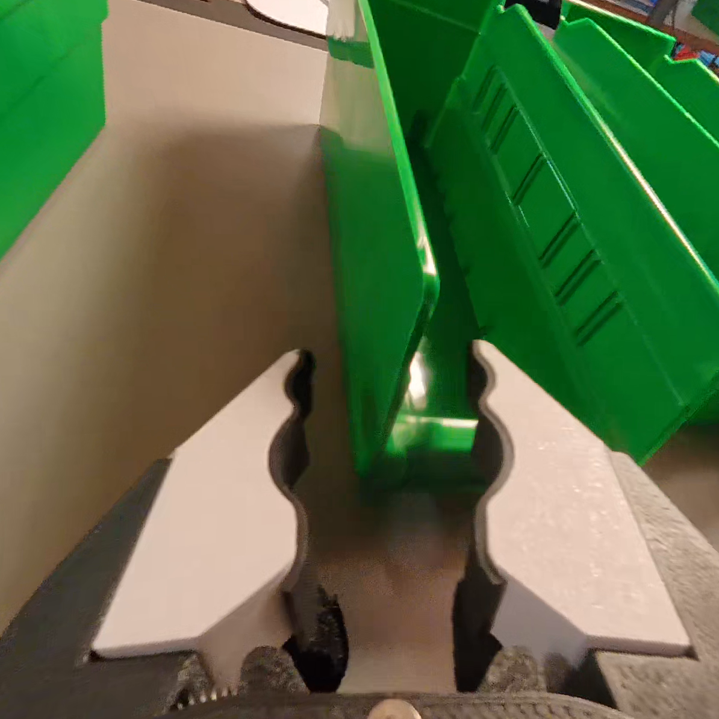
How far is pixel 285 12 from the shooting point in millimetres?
443

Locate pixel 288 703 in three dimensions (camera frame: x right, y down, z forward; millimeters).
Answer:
(-7, 38, 50)

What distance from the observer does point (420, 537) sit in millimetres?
176

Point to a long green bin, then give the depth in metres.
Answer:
(596, 233), 0.191 metres

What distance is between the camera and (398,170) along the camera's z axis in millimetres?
133

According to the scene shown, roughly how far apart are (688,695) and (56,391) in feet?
0.64

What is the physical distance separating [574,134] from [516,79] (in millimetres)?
72

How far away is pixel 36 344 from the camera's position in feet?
0.61

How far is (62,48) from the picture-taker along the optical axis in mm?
213

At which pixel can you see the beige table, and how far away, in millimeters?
(158, 264), 228 millimeters

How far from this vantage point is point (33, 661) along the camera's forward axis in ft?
0.20

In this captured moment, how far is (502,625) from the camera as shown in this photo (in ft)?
0.22

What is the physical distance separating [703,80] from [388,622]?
0.41 m

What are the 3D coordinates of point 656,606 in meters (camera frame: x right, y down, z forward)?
(0.041, 0.034, 0.061)

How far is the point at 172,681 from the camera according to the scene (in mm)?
57

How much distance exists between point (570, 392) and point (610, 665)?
0.483 feet
